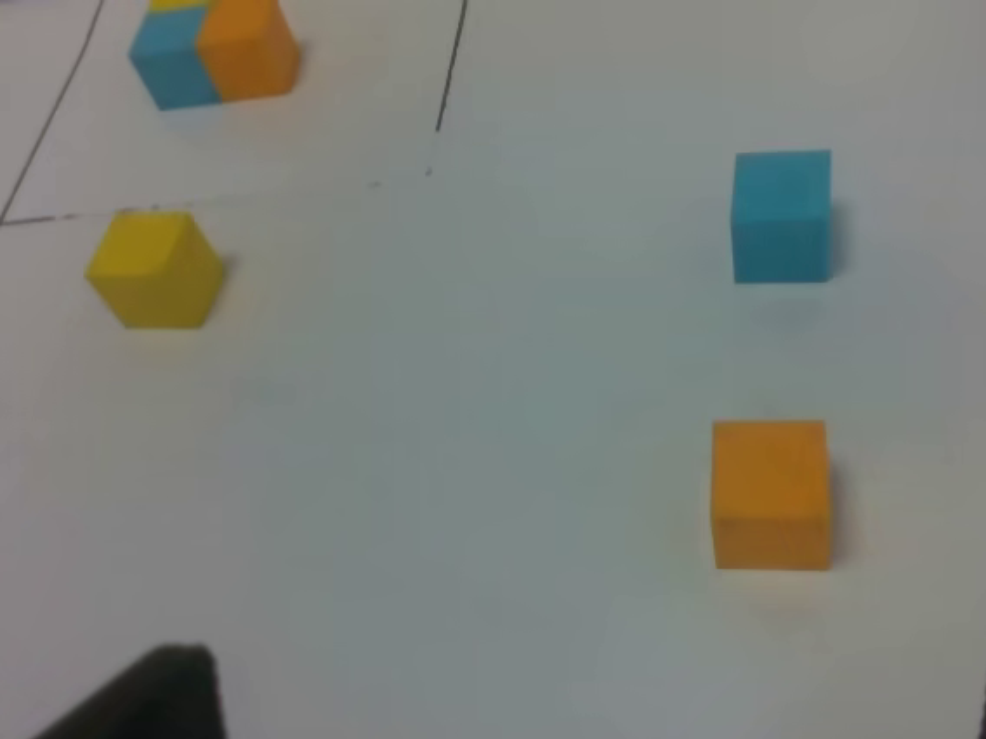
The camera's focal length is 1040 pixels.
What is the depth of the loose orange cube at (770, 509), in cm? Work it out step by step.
Actual size ≈ 5.3 cm
Edges: (770, 422), (770, 569)
Size in the image = 569 − 422 = 147 px
Depth = focal length × actual size ÷ size in the image = 1040 × 5.3 ÷ 147 = 37.5 cm
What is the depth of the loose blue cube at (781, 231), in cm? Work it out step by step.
Actual size ≈ 5.6 cm
Edges: (781, 151), (781, 281)
Size in the image = 281 − 151 = 130 px
Depth = focal length × actual size ÷ size in the image = 1040 × 5.6 ÷ 130 = 44.8 cm
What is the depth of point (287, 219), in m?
0.548
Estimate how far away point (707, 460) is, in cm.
41.6
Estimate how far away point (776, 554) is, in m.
0.373
